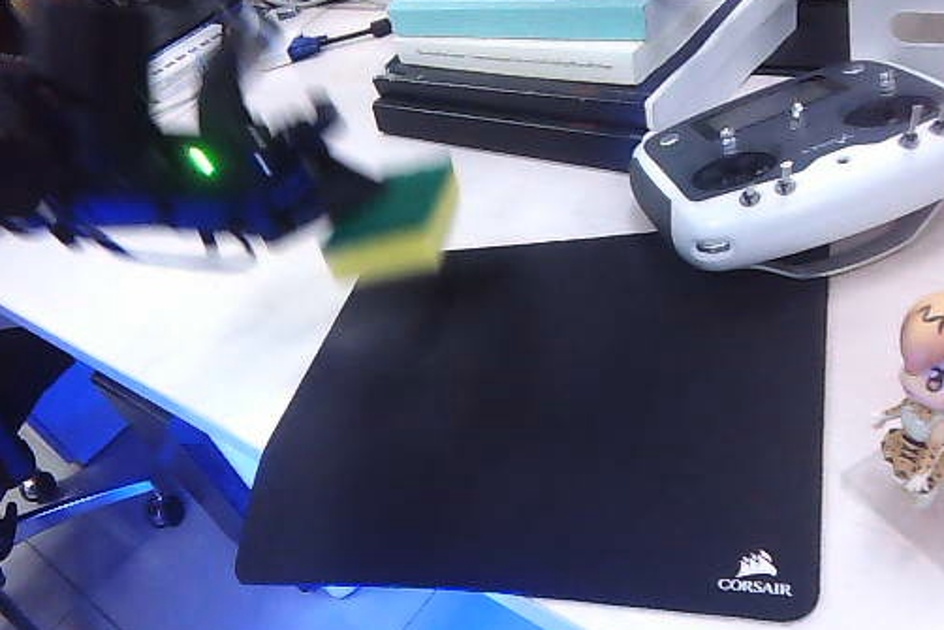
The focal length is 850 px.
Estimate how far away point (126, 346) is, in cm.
67.1
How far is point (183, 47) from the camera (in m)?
1.077
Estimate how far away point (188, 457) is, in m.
1.406
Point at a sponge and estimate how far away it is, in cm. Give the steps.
Pixel: (393, 236)
Endpoints: (326, 245), (451, 213)
Apparent size = sqrt((451 - 326)**2 + (245 - 213)**2) = 129 px
True size ~ 8.3 cm
Distance = focal length * true size / apparent size = 850 * 8.3 / 129 = 54.7 cm
